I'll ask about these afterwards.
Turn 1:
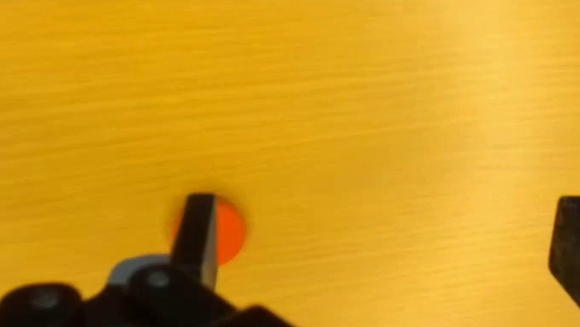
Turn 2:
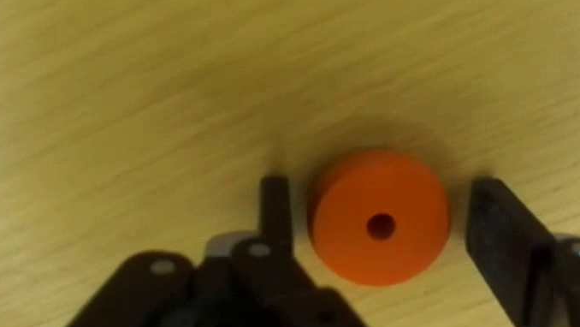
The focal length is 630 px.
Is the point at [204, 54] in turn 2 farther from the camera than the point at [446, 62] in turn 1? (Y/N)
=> N
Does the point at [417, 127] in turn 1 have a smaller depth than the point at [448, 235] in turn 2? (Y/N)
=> N
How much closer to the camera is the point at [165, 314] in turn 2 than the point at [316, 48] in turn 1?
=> 20.5 cm
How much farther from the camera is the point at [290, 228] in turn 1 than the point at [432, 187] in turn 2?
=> 17.8 cm
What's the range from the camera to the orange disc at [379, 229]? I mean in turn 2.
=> 16.4 cm
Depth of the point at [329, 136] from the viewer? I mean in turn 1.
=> 32.7 cm
